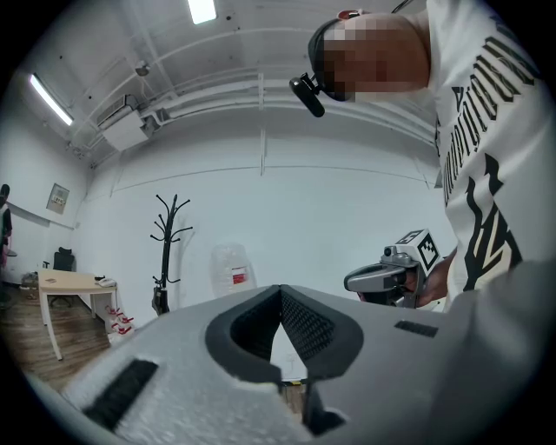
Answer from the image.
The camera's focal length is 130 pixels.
Estimate how far the coat rack at pixel x=166, y=251 lies from the point at x=242, y=248 in the physical scene. Answer in a sentence. The straight-line distance between the point at x=242, y=248 and the coat rack at pixel x=166, y=251 is 626 mm.
Which of these is closer to the viewer: the point at x=187, y=256 or the coat rack at pixel x=166, y=251? Answer in a sentence. For the point at x=187, y=256 versus the coat rack at pixel x=166, y=251, closer to the camera is the coat rack at pixel x=166, y=251.
What is the depth value of the point at x=323, y=235? Answer in a sentence. From the look of it, the point at x=323, y=235 is 1100 mm from the camera.
Which has the larger distance to the camera, the point at x=251, y=160 or the point at x=242, y=248? Answer in a sentence. Measured from the camera, the farther of the point at x=251, y=160 and the point at x=242, y=248 is the point at x=251, y=160.
what depth is the point at x=218, y=188 at
Answer in a sentence. The depth of the point at x=218, y=188 is 1244 mm.
Distance of the point at x=294, y=207 from the lens? Answer in a sentence. The scene depth at the point at x=294, y=207 is 1177 mm.
how far between the point at x=323, y=235 and the point at x=294, y=207
Answer in a sentence. A string stretched from the point at x=323, y=235 to the point at x=294, y=207 would measure 365 mm.
